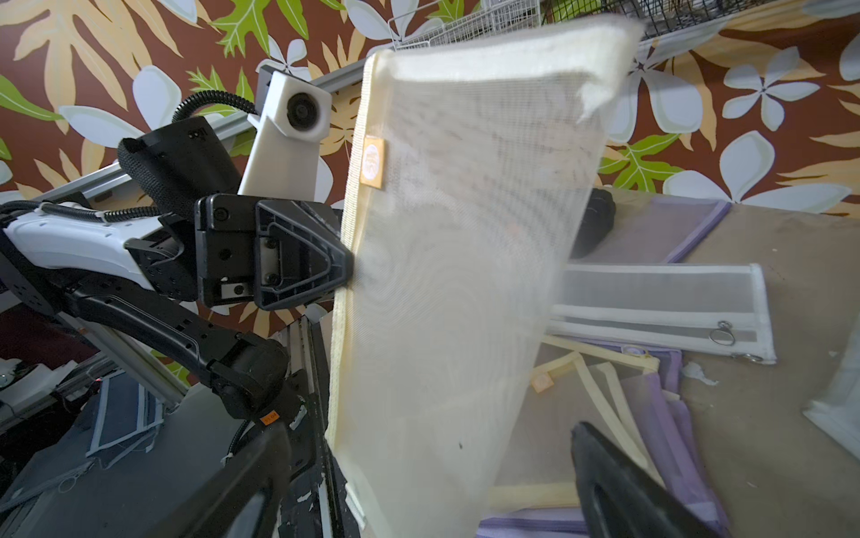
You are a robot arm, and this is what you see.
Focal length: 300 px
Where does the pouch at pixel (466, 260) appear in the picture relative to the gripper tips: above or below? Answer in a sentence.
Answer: In the picture, the pouch at pixel (466, 260) is above the gripper tips.
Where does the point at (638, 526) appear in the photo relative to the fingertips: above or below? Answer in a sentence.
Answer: In the photo, the point at (638, 526) is below the fingertips.
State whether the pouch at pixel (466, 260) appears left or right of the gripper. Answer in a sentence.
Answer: With respect to the fingers, the pouch at pixel (466, 260) is located on the right.
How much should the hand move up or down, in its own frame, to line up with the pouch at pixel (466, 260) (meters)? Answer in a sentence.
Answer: For the arm to point straight at the pouch at pixel (466, 260), its up/down shift in the gripper's own frame is 0.039 m up.
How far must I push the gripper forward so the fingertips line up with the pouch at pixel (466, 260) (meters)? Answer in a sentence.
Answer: The forward offset of the pouch at pixel (466, 260) from the gripper's fingertips along the gripper's pointing direction is 0.041 m.
